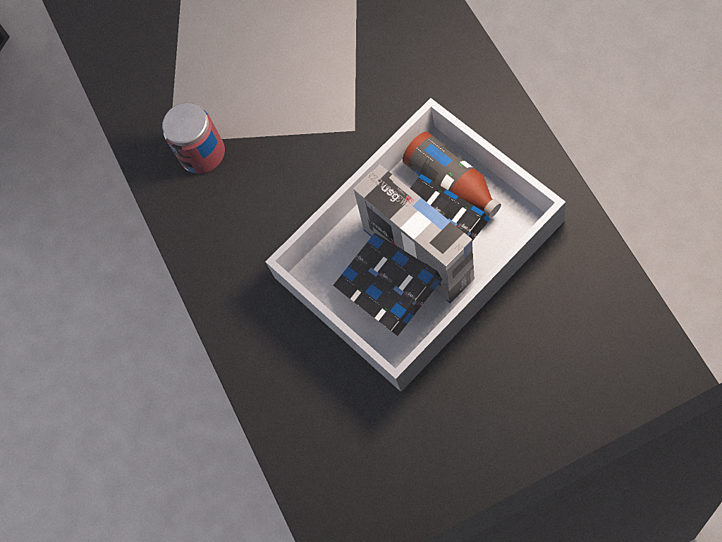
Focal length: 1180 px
Along the camera's viewing axis, point (264,43) is 220 cm out.
Measured from the camera, the book at (399,272) is 191 cm away.
Looking through the camera, the jar at (193,137) is about 201 cm away.
The camera sees the box at (416,229) at a depth of 184 cm.
The z-distance from the camera to the bottle at (449,172) is 197 cm.
As the crow flies, the jar at (193,137) to point (453,172) is 45 cm.
The distance between the camera and point (25,140) comes out to 330 cm.
Point (426,127) appears at a camera distance of 206 cm.
